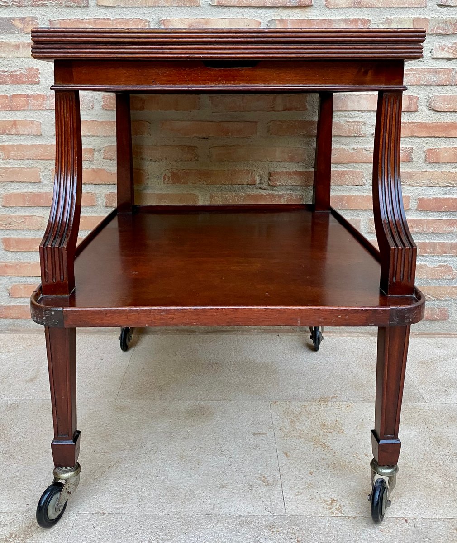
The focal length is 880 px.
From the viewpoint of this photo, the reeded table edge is 102.0 cm away.
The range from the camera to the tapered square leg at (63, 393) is 112.9 cm.
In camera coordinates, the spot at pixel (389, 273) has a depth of 108.5 cm.
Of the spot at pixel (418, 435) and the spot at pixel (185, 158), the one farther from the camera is the spot at pixel (185, 158).
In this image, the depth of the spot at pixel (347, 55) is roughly 102.5 cm.
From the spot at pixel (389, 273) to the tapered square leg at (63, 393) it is 44.2 cm.
